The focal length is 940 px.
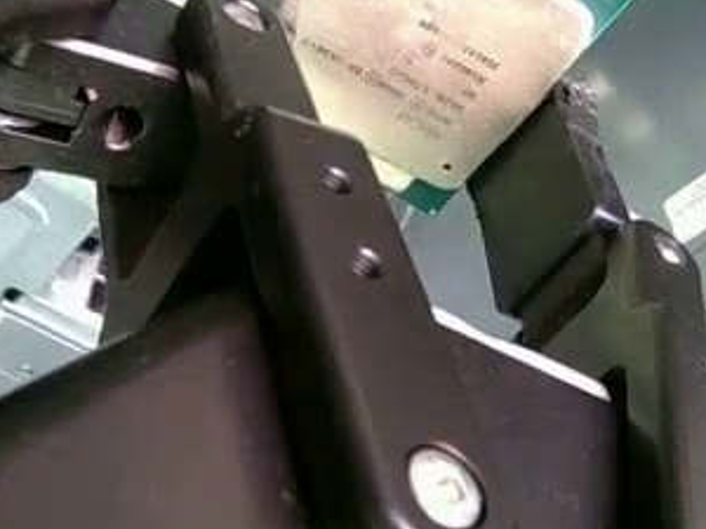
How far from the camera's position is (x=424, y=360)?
0.077m

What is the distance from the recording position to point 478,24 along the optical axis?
0.142 metres

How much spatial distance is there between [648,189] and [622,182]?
0.034ft

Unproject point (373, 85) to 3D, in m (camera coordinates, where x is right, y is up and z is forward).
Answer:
(0.003, 0.029, 0.151)

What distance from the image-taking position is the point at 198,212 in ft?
0.325

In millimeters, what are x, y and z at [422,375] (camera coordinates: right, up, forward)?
(6, -9, 75)

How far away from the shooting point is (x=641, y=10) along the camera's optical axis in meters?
0.284

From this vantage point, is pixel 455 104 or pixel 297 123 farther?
pixel 455 104

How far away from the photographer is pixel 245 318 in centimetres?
8.2

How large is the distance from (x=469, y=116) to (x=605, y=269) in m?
0.040

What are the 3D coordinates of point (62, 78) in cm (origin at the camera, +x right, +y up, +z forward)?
(-3.3, 2.1, 10.4)

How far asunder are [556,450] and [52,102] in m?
0.066

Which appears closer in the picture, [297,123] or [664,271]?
[297,123]

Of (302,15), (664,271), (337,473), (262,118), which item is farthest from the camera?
(302,15)

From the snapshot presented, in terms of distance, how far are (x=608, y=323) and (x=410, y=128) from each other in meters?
0.055

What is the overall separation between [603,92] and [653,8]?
3.0 centimetres

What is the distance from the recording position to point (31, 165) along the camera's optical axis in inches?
4.22

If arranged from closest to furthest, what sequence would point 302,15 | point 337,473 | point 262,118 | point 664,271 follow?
point 337,473 → point 262,118 → point 664,271 → point 302,15

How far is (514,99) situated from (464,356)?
0.070m

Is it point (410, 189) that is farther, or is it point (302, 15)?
point (410, 189)

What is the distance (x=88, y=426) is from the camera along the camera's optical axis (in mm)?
66

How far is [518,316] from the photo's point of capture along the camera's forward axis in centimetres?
14.2

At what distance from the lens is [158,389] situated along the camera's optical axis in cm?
7.1
